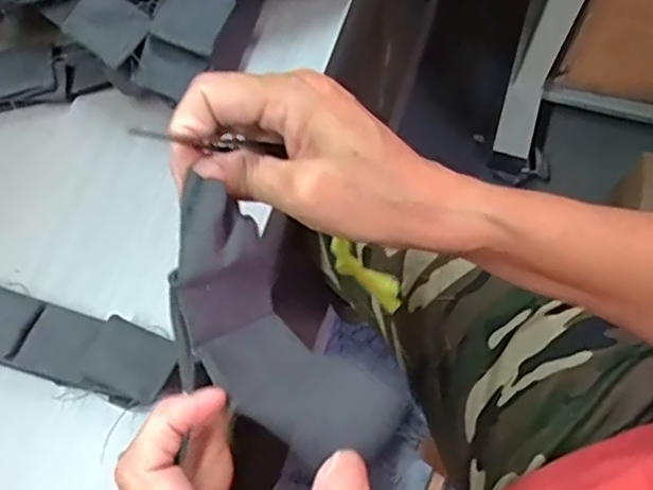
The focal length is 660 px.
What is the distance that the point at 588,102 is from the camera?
3.787ft

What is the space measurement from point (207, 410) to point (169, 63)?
11.66 inches

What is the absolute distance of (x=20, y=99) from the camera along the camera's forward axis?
1.594 ft

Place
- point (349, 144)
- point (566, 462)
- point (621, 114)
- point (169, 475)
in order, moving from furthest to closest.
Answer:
point (621, 114), point (566, 462), point (349, 144), point (169, 475)

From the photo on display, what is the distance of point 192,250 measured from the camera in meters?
0.25

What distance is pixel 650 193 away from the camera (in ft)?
3.20

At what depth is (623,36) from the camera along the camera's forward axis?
3.441 feet

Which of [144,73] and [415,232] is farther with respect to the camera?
[144,73]

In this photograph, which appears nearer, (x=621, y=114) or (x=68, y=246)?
(x=68, y=246)

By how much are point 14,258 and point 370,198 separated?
0.32 metres

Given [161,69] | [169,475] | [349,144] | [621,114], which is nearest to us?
[169,475]

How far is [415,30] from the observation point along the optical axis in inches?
41.97

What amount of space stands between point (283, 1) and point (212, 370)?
367mm

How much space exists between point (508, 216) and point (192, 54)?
27.1 centimetres

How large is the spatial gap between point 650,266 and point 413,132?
101.3cm

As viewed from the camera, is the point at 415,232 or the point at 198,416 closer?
the point at 198,416

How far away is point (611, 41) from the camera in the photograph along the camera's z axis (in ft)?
3.50

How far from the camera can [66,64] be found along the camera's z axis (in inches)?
19.66

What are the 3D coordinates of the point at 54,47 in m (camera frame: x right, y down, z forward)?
(-0.210, -0.153, 0.506)

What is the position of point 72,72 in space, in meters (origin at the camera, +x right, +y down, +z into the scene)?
(-0.193, -0.131, 0.498)

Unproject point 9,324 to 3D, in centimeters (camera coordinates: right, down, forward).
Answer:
(-20.5, 5.1, 42.3)

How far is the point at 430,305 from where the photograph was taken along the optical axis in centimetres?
48.2

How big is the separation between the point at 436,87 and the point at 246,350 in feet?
3.47
